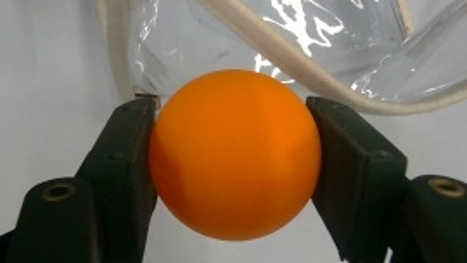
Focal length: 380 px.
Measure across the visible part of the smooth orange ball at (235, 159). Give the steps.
Physical span ≈ 4.5 cm
Opposite edges: (235, 70), (235, 241)
Span in pixels = 241 - 70 = 171 px
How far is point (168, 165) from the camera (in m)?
0.093
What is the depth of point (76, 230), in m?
0.064
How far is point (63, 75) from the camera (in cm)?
32.0
